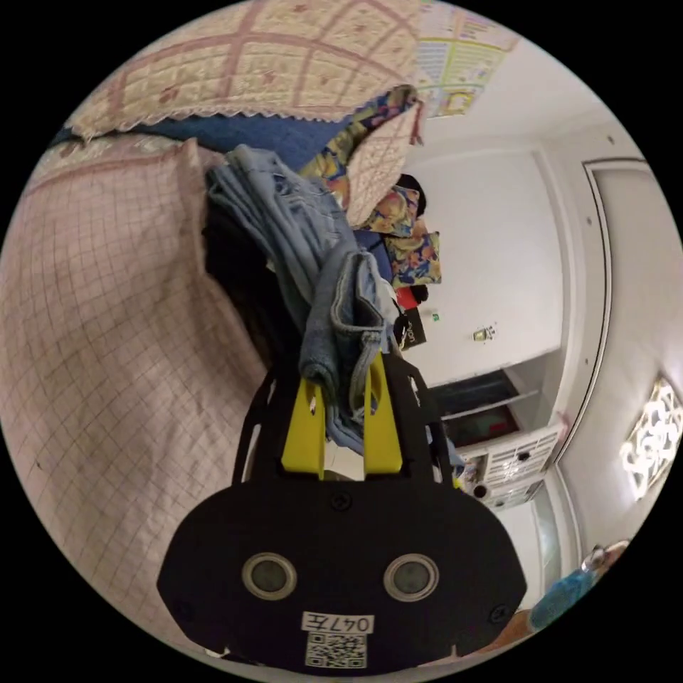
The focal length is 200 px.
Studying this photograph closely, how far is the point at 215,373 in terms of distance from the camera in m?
0.254

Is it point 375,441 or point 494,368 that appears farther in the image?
point 494,368

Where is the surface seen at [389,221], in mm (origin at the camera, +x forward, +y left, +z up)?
(1577, -418, 1129)

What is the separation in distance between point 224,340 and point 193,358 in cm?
6.3

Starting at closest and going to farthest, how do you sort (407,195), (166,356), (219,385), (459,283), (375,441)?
(375,441), (166,356), (219,385), (407,195), (459,283)

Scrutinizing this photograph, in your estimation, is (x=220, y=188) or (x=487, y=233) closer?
(x=220, y=188)

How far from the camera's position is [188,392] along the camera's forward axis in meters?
0.207

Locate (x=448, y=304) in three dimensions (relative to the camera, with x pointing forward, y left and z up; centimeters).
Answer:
(225.8, -130.6, 52.4)

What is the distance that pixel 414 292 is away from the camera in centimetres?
209.0

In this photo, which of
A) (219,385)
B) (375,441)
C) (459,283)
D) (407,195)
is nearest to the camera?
(375,441)

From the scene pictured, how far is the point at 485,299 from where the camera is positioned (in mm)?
2047

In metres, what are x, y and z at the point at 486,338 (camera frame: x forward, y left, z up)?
(2.295, -1.920, 0.119)

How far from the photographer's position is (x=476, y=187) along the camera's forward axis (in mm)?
1435

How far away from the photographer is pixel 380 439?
71 millimetres

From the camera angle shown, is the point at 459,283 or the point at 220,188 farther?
the point at 459,283

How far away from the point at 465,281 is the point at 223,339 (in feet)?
8.239

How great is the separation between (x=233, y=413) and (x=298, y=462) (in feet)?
0.866

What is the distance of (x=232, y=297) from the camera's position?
0.950 ft

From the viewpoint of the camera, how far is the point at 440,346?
2.592 metres

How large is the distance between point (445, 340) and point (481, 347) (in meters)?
0.546

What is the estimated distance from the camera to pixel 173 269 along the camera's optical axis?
7.97 inches

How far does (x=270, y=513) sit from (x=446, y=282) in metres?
2.543

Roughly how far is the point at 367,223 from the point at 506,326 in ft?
7.049
